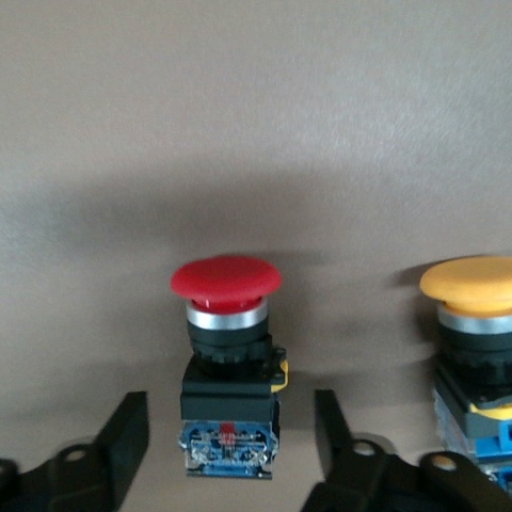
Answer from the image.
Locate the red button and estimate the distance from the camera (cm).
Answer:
column 225, row 363, 14.5 cm
